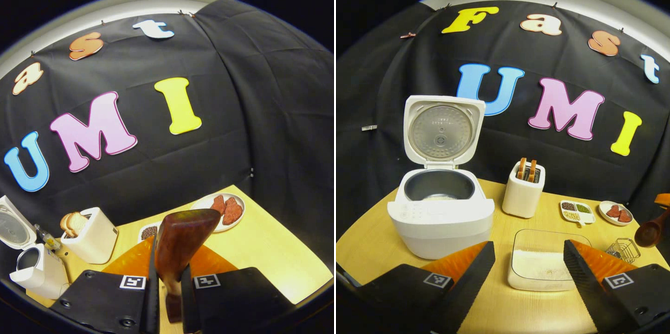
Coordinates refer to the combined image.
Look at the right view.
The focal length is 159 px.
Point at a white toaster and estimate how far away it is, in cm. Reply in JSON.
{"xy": [524, 190], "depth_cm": 51.6}
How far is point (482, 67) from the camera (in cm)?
60.9
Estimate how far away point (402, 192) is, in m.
0.310
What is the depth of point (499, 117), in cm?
72.4
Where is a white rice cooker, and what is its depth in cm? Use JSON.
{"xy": [439, 215], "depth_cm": 24.2}
